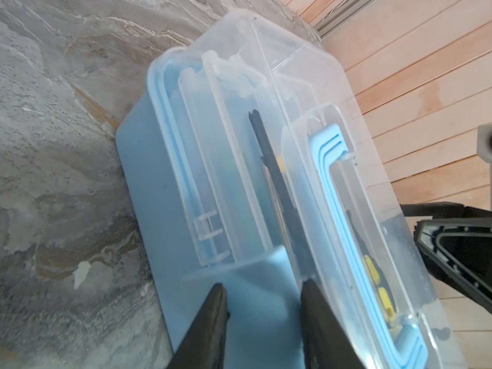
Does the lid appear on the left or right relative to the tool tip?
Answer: Should be right.
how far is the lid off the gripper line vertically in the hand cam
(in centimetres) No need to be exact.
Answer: That's 4 cm up, gripper frame.
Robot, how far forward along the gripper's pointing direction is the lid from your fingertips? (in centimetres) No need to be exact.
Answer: Something like 5 cm.
